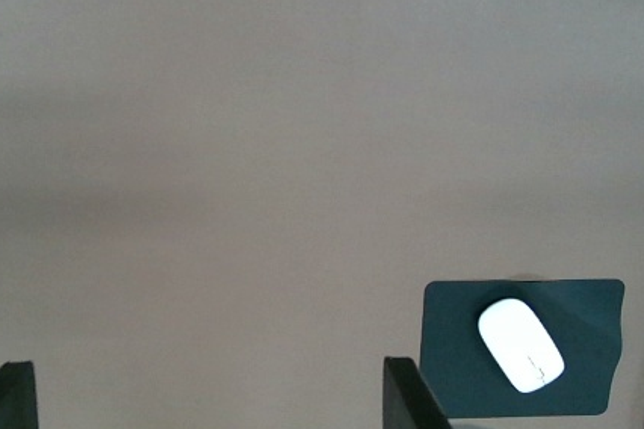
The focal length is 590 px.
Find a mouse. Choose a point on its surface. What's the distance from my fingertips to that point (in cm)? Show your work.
Where the fingertips would meet: pixel (212, 369), depth ~ 16.4 cm
Mouse: pixel (522, 346), depth ~ 57.9 cm
Ahead = object depth - fingertip depth = 57.9 - 16.4 = 41.5 cm
Right of the fingertips ~ 28.2 cm
Down from the fingertips ~ 13.5 cm
Total distance = sqrt(ahead**2 + right**2 + down**2) = sqrt(41.5**2 + 28.2**2 + 13.5**2) = 52.0 cm
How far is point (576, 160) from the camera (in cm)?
55.7
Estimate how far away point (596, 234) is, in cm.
57.5
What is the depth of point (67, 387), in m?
0.609
